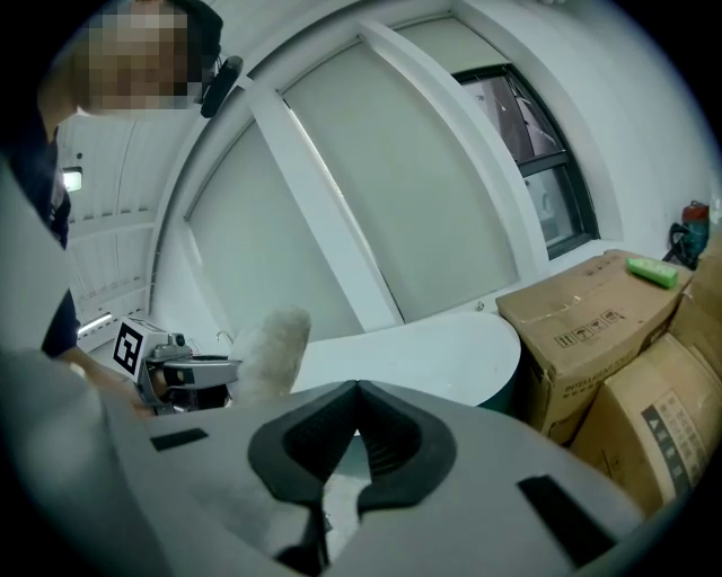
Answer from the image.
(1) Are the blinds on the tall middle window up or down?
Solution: They're down, covering the glass.
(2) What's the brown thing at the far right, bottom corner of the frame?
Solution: It's a cardboard box.
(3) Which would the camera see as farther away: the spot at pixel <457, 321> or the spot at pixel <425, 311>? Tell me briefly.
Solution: The spot at pixel <425, 311> is the more distant one.
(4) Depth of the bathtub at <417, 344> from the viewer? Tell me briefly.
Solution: Roughly 77.1 cm.
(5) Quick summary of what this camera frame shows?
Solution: A fisheye view past black gripper jaws into a white room with tall blind-covered windows, cardboard boxes, a smooth white rounded surface and, at left, a person with a second gripper by a fluffy pale object.
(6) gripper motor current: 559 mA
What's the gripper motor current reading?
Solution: It reads 559 mA.
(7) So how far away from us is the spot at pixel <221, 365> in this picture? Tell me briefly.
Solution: The depth is 15.3 cm.
